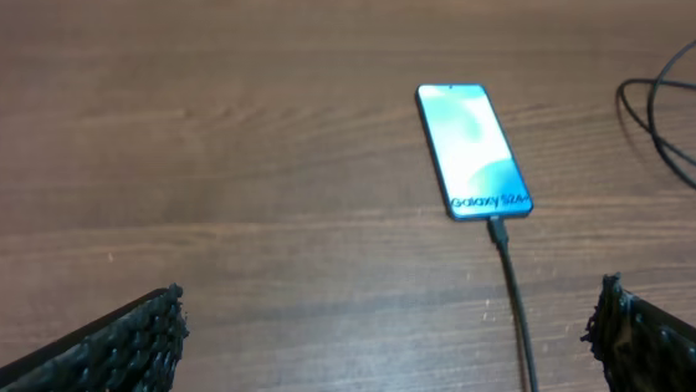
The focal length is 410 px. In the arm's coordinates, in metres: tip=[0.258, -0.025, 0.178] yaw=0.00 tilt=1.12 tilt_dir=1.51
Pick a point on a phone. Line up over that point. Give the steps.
Phone: at (484, 188)
Where the gripper would land: below the image
Error right in the image ≈ 0.118 m
Error up in the image ≈ 0.171 m
Image right, in the arm's axes = (cos(yaw), sin(yaw)) = (cos(0.00), sin(0.00)) = (1.000, 0.000)
Image up, in the arm's axes = (-sin(yaw), cos(yaw)) = (0.000, 1.000)
Move = error right × image right + error up × image up = 0.118 × (1.000, 0.000) + 0.171 × (0.000, 1.000) = (0.118, 0.171) m
New position = tip + move = (0.258, -0.025) + (0.118, 0.171) = (0.376, 0.146) m
Length of the move = √(0.118² + 0.171²) = 0.208 m
Lined up already (within 0.02 m)? 0.208 ≥ 0.02, so no
